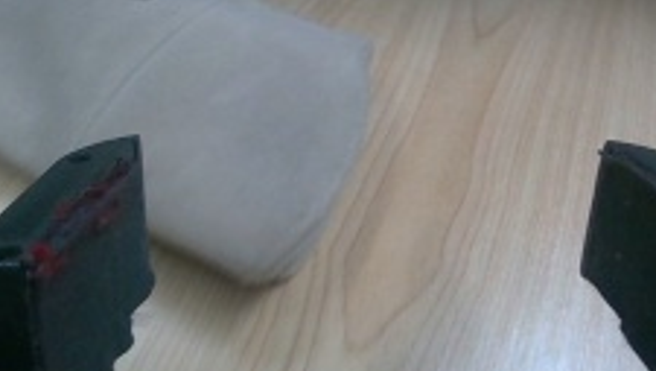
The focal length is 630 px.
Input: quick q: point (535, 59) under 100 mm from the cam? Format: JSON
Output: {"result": false}
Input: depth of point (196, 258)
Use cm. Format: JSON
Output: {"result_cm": 15.2}
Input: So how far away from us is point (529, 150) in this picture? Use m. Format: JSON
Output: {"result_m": 0.190}
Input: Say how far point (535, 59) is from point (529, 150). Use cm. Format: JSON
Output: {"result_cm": 4.5}
